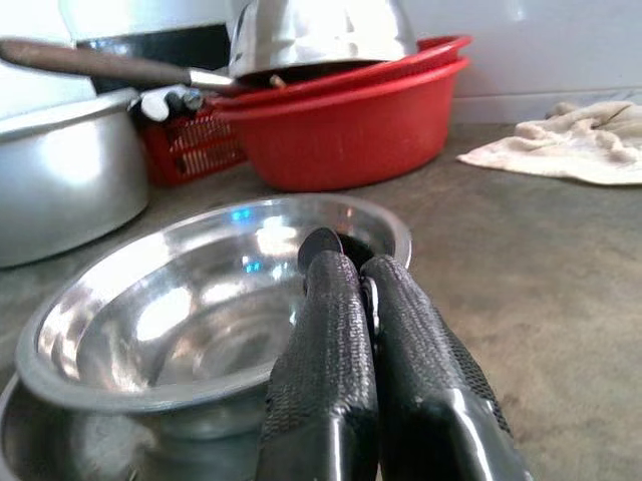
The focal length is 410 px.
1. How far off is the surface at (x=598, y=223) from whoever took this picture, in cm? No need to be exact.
The distance from the camera to the surface at (x=598, y=223) is 25 cm.
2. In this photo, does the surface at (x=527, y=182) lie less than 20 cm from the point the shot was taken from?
no
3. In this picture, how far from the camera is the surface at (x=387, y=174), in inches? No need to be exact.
From the viewpoint of this photo, the surface at (x=387, y=174) is 15 in away.
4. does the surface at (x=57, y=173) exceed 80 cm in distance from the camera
no
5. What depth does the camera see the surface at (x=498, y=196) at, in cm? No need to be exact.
Along the camera's viewing axis, the surface at (x=498, y=196) is 32 cm out.
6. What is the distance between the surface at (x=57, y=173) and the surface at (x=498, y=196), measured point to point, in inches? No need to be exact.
The surface at (x=57, y=173) and the surface at (x=498, y=196) are 15 in apart.
